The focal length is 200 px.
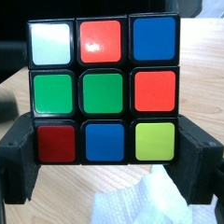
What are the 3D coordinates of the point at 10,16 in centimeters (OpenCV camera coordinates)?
(-46.9, -44.5, 88.0)

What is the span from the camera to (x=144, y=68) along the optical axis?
8.0 centimetres

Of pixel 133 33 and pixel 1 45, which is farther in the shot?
pixel 1 45

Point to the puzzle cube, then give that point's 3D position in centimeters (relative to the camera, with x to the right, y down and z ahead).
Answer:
(104, 89), at (-0.3, -0.9, 8.0)

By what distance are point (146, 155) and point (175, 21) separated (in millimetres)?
52

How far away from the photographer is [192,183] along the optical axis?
0.251 ft

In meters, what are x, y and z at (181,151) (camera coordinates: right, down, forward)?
(0.027, 0.016, 0.084)

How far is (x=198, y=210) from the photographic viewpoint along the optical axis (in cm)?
18.0

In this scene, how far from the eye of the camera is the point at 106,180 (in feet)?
0.71

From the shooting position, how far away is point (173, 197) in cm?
19.1

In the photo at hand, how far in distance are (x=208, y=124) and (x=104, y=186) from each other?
13.6 centimetres

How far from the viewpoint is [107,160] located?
0.08 metres

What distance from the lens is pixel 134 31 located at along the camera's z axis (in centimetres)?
7.8

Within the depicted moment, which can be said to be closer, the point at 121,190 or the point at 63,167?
the point at 121,190

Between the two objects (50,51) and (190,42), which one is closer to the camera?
(50,51)

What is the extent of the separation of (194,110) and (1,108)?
0.728ft

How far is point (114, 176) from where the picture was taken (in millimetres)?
219

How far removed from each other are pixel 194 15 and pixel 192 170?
1.97m
